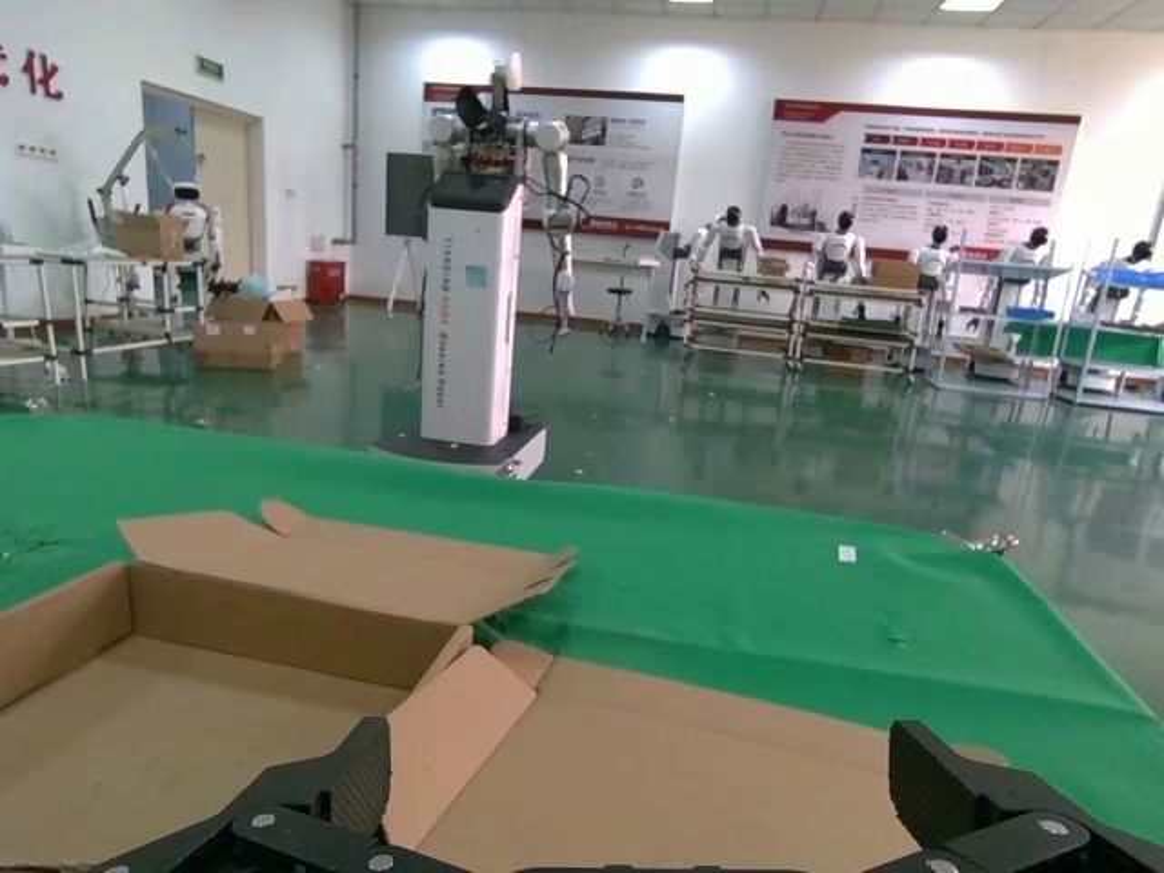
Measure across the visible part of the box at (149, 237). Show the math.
Actual size ≈ 28.5 cm
Endpoints: (148, 259), (150, 216)
Size in the image = √((150 − 148)² + (259 − 216)²) = 43 px
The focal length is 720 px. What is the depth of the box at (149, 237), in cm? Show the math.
Depth = focal length × actual size ÷ size in the image = 720 × 28.5 ÷ 43 = 477.2 cm
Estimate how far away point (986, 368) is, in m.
5.798
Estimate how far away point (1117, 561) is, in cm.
278.5
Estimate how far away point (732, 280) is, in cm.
612.1
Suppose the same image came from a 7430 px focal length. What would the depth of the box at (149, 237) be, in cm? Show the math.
Depth = focal length × actual size ÷ size in the image = 7430 × 28.5 ÷ 43 = 4924.5 cm
